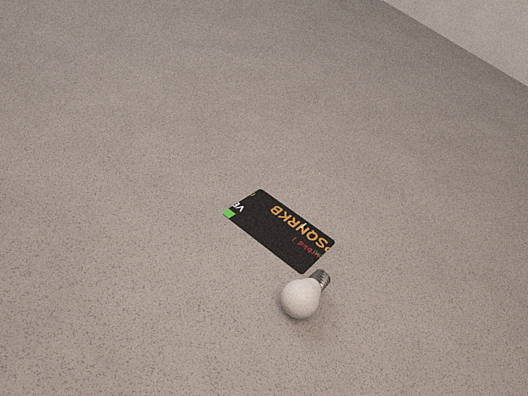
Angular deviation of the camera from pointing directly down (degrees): 51
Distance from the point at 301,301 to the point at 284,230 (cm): 9
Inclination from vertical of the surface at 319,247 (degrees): 90
